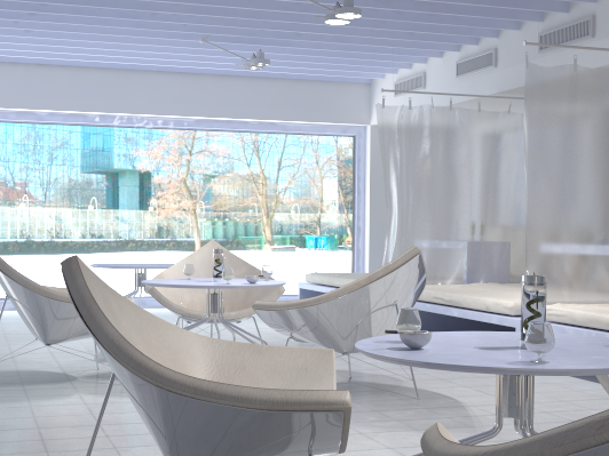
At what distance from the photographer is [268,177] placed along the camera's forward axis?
12.7 meters

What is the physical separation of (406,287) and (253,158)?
7.75 meters

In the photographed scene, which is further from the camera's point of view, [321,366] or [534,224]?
[534,224]

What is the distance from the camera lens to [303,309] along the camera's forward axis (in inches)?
194

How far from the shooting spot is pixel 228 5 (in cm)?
746

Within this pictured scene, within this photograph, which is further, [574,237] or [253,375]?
[574,237]

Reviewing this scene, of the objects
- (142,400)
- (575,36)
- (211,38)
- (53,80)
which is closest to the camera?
(142,400)

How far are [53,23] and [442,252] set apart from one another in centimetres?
372

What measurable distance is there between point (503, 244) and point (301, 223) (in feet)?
15.1

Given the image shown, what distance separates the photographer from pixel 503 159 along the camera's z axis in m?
8.61

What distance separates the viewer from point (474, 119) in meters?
8.49

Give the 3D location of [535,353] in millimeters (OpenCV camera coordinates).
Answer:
(561, 307, 2457)

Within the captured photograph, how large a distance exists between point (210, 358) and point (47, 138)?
9385 millimetres

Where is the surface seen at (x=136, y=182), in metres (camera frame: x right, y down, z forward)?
(-2.01, -0.55, 12.21)

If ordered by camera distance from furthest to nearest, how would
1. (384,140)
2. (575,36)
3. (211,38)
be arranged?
(211,38)
(384,140)
(575,36)

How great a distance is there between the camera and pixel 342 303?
16.1 feet

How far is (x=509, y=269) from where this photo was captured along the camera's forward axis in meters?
8.61

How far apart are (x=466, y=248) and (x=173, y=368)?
19.1ft

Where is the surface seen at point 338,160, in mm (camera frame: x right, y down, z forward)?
(432, -859, 13012)

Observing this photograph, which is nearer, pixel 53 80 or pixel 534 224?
pixel 534 224

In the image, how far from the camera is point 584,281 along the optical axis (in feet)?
20.7

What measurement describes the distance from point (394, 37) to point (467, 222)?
1685 millimetres

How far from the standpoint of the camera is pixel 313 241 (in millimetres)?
12904
